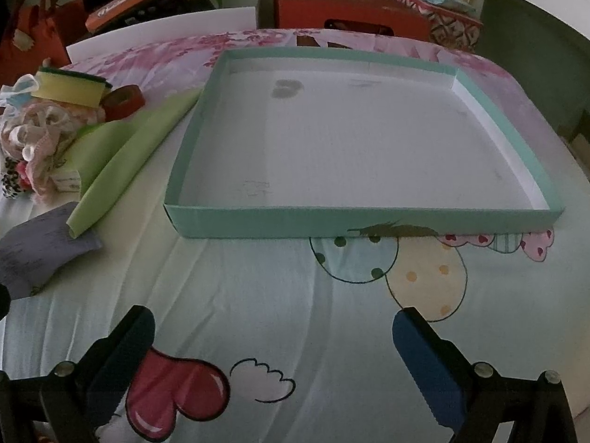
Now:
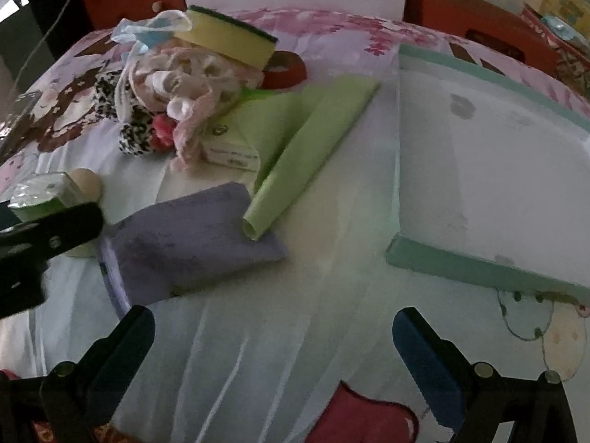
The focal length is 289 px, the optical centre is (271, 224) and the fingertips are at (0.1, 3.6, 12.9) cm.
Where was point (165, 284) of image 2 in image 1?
[26, 283]
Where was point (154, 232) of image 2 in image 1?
[12, 244]
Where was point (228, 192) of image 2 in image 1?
[65, 209]
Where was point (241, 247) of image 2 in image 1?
[69, 245]
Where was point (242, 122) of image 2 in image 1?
[75, 153]
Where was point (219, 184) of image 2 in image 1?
[61, 205]
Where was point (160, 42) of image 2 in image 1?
[25, 102]
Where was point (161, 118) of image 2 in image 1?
[22, 163]
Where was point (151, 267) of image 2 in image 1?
[15, 273]
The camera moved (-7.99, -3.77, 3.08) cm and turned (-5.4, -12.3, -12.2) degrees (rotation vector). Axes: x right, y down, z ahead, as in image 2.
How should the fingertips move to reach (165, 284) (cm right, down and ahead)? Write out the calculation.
Match in image 1: (26, 283)
Lens distortion: significant, but it mostly cancels in the depth
Corrected for the turn = (26, 283) rotated by (5.4, 12.3, 12.2) degrees = (115, 210)
Shift in y = 210 − 284 = -74 px
Pixels from centre = 210 − 224 = -14 px
Depth = (focal length × move down − pixels from centre × move ahead) / shift = (289 × (-3.77) − (-14) × 3.08) / (-74) = (-1089.53 − (-43.12)) / (-74) = -1046.41 / (-74) = 14.1 cm
Right of the camera ≈ -5.5 cm
Down from the camera ≈ 3.1 cm
From the fingertips = (right, down, depth) − fingertips = (-5.5, 3.1, 14.1) − (0.1, 3.6, 12.9) = (-5.6, -0.5, 1.2) cm
Between the fingers? no
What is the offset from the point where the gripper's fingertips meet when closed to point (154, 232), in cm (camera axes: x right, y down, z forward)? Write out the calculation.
Match in image 1: (12, 244)
Lens distortion: too large to triangulate
Depth ≈ 13.4 cm
Right of the camera ≈ -5.7 cm
Down from the camera ≈ 0.4 cm
From the fingertips = (right, down, depth) − fingertips = (-5.7, 0.4, 13.4) − (0.1, 3.6, 12.9) = (-5.8, -3.2, 0.5) cm
Between the fingers? no
